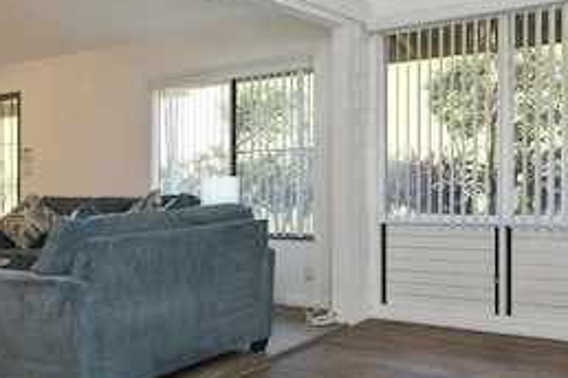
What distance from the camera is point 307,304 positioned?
5.76 metres

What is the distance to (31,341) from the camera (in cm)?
318

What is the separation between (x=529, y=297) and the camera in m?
4.69

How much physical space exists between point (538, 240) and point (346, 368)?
1.75 metres

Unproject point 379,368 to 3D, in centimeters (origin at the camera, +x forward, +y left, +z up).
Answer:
(390, -57, -107)

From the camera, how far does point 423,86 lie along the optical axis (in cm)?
514

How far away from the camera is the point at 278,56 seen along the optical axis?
19.3 ft

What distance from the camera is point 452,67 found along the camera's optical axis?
16.5 ft

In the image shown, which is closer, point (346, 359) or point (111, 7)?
point (346, 359)

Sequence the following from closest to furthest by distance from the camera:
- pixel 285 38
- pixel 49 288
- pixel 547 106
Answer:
1. pixel 49 288
2. pixel 547 106
3. pixel 285 38

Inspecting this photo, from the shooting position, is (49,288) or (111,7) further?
(111,7)

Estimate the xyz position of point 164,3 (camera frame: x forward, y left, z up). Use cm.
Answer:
(578, 106, 163)

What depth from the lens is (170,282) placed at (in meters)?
3.55

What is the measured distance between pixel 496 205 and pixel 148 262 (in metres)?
2.65

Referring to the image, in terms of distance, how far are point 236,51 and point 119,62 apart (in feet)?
5.05

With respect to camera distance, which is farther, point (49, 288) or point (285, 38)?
point (285, 38)

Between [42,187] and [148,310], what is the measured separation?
4735mm

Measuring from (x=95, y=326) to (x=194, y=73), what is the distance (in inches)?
147

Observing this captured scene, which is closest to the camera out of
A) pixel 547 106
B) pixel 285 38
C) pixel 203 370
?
pixel 203 370

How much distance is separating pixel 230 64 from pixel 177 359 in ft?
10.8

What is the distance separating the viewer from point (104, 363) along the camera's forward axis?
3144 mm

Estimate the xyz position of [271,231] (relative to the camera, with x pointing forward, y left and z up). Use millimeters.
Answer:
(6033, 117, -400)

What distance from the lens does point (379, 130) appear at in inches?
209
